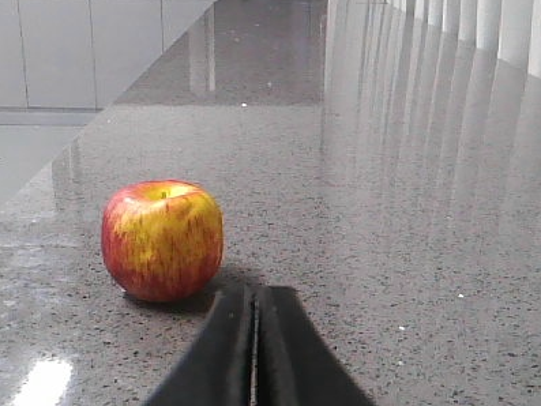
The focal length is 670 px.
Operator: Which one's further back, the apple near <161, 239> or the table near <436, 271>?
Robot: the table
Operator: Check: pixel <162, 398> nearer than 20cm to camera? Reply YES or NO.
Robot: YES
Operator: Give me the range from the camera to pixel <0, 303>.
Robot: 40.1cm
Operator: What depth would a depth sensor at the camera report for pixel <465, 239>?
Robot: 50.4cm
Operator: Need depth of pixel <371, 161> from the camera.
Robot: 67.7cm
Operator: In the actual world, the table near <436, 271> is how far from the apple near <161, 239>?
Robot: 19.0cm
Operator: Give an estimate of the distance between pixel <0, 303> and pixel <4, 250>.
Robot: 7.6cm
